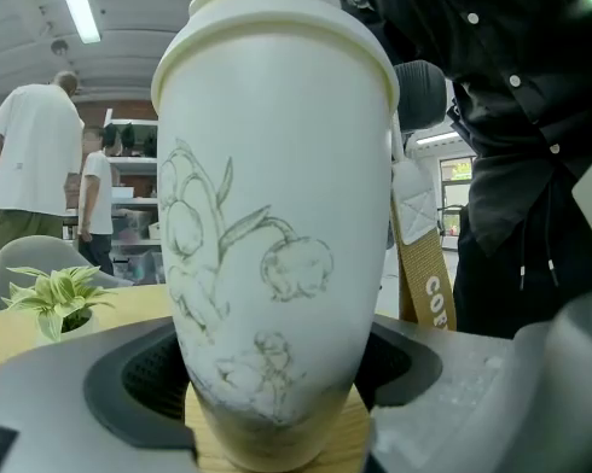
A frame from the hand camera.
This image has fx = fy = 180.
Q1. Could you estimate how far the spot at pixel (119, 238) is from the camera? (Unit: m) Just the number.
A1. 1.33

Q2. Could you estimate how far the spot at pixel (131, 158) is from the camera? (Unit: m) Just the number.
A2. 1.33

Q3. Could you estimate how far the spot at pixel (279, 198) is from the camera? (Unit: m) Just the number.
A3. 0.06

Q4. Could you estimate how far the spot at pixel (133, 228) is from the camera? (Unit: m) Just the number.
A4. 1.40

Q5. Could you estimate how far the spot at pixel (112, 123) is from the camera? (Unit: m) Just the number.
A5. 1.14

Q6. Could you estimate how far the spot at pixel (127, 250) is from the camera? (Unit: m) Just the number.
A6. 1.41

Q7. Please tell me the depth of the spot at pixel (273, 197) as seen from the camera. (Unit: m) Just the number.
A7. 0.06

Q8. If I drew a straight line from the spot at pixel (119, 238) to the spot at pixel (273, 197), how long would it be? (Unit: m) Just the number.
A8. 2.14

